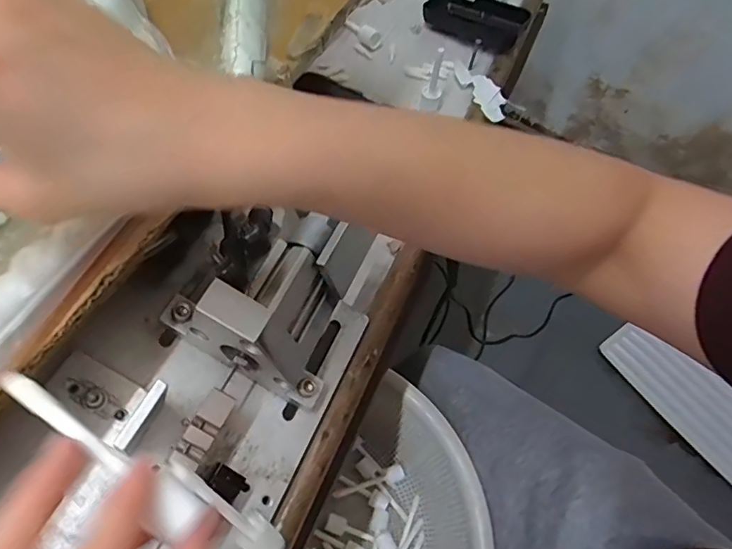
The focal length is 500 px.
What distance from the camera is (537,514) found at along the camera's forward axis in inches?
17.40

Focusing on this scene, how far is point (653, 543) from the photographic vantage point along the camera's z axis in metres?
0.407

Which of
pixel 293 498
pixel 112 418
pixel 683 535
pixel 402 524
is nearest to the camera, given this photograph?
pixel 112 418

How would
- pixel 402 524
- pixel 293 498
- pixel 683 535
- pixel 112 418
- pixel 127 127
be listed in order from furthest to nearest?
pixel 402 524
pixel 683 535
pixel 293 498
pixel 112 418
pixel 127 127

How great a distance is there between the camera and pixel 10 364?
0.195 metres

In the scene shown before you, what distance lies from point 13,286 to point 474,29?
0.538m

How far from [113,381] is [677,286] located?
0.293 meters

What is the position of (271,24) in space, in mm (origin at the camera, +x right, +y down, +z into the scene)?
(-64, -165, 332)

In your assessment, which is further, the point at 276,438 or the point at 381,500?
the point at 381,500

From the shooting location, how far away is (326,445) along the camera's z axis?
0.324m

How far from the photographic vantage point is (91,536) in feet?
0.437

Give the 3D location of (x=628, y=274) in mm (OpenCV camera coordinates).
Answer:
(122, 0, 249)

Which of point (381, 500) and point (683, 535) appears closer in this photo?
point (683, 535)

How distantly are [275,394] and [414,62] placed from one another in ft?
1.298

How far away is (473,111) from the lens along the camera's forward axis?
1.677 feet

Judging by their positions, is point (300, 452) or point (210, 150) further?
point (300, 452)

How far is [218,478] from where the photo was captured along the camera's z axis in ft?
0.880

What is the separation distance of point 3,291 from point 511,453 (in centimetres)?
43.8

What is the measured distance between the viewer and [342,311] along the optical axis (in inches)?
14.24

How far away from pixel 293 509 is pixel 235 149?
0.227m

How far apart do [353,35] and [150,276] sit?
0.392m

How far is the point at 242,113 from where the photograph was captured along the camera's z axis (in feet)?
0.577

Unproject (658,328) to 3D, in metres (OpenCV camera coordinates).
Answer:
(0.141, 0.026, 0.258)
